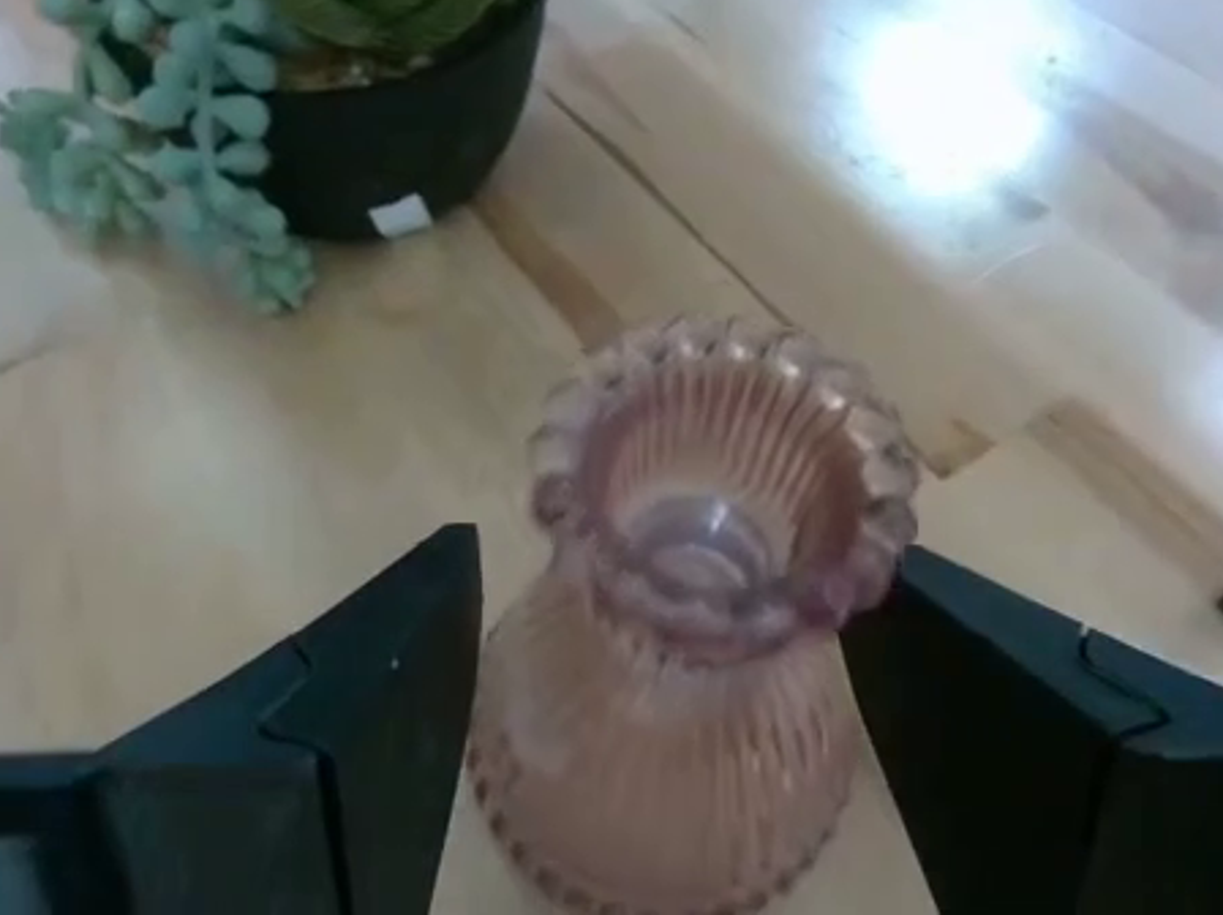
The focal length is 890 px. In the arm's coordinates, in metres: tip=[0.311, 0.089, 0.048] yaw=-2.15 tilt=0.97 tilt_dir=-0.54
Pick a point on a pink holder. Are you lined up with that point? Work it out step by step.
Pink holder: pixel (685, 619)
Spot straight below the gripper: (678, 568)
Error right in the image ~ 0.000 m
Error up in the image ~ -0.016 m
Image right, in the arm's axes = (cos(yaw), sin(yaw)) = (cos(-2.15), sin(-2.15)) = (-0.547, -0.837)
Image up, in the arm's axes = (-sin(yaw), cos(yaw)) = (0.837, -0.547)
Move = error right * image right + error up * image up = 0.000 * (-0.547, -0.837) + (-0.016) * (0.837, -0.547) = (-0.013, 0.009) m
Goal = tip + move = (0.311, 0.089) + (-0.013, 0.009) = (0.298, 0.098) m
Length of the move = sqrt((-0.013)**2 + 0.009**2) = 0.016 m
Lined up (within 0.02 m)? 0.016 < 0.02, so yes
